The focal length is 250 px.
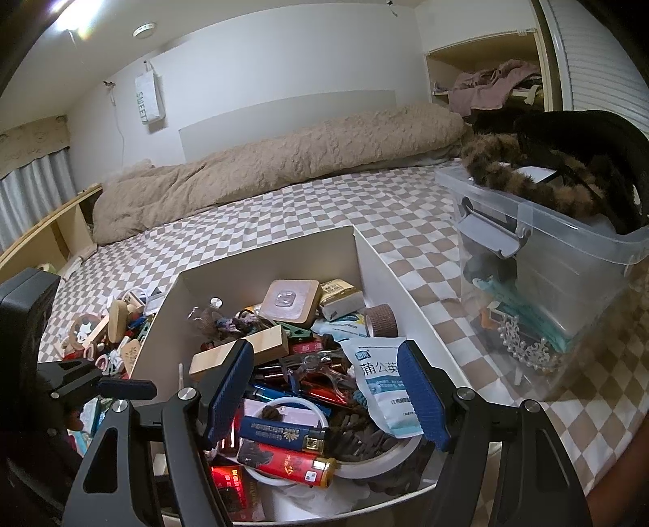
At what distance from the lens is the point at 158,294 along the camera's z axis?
44.9 centimetres

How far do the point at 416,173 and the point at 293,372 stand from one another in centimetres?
88.1

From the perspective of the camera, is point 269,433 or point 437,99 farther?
point 437,99

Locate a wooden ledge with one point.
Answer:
(49, 226)

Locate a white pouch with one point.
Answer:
(149,96)

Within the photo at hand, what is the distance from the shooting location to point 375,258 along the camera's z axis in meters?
0.265

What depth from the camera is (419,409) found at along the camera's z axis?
0.282 ft

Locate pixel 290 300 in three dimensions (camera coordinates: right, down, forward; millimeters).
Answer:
(-45, 27, 308)

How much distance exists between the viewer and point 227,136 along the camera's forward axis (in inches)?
41.46

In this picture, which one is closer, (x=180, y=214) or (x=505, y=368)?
(x=505, y=368)

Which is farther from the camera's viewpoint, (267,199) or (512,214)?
(267,199)

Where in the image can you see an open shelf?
[486,78]

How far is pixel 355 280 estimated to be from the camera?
0.370m

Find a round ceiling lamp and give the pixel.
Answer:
[145, 28]

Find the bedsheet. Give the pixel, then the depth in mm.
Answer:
[308, 210], 716 mm

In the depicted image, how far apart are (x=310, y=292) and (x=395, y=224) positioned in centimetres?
33.3

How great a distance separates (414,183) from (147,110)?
1.290 meters

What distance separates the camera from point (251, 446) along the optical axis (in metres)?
0.157

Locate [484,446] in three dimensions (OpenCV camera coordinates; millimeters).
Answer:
(44, 47, 49)

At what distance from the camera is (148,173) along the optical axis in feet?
3.061

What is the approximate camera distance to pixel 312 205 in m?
0.735

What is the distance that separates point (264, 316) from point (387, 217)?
41.3 cm

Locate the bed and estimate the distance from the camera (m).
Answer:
(283, 214), 0.718 m
